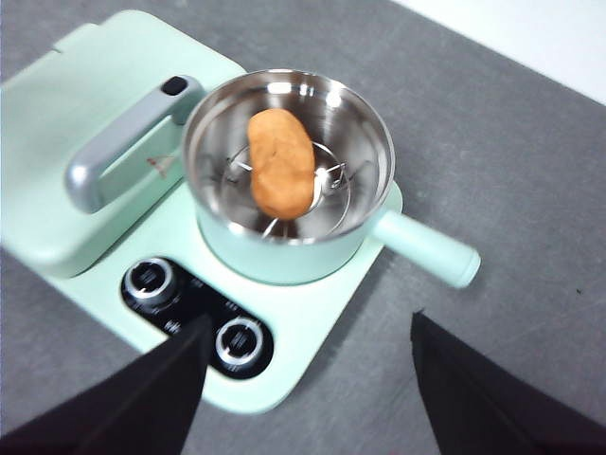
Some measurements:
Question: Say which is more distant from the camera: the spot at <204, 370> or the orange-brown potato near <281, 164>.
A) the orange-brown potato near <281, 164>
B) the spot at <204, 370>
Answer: A) the orange-brown potato near <281, 164>

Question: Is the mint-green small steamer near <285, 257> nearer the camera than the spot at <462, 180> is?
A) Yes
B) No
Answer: A) Yes

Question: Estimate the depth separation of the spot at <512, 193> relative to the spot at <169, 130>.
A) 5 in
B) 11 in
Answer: A) 5 in

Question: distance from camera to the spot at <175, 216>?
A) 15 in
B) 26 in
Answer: A) 15 in

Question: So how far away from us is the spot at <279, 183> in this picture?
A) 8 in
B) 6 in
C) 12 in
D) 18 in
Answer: C) 12 in

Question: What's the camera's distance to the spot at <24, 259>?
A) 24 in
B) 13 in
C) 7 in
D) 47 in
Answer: B) 13 in

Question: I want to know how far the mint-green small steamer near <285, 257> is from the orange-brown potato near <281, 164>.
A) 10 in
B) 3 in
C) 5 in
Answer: B) 3 in

